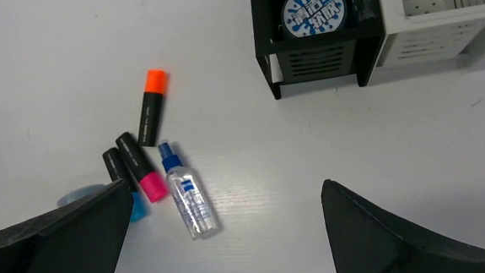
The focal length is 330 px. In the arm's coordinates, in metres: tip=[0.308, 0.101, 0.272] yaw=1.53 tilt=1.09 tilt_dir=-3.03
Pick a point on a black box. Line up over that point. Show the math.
Black box: at (315, 63)
Where the gripper would land: (295, 203)
Offset right in the picture: about 0.033 m
Offset up in the picture: about 0.137 m
Picture right, in the arm's axes = (cos(yaw), sin(yaw)) = (cos(1.53), sin(1.53)) = (0.041, 0.999)
Picture up, in the arm's axes = (-sin(yaw), cos(yaw)) = (-0.999, 0.041)
Move = offset right * picture right + offset up * picture up = 0.033 * (0.041, 0.999) + 0.137 * (-0.999, 0.041) = (-0.136, 0.039) m
New position = tip + move = (0.308, 0.101) + (-0.136, 0.039) = (0.172, 0.140) m
Length of the move = sqrt((-0.136)^2 + 0.039^2) = 0.141 m
Lined up to begin with (within 0.02 m)? 0.141 >= 0.02, so no
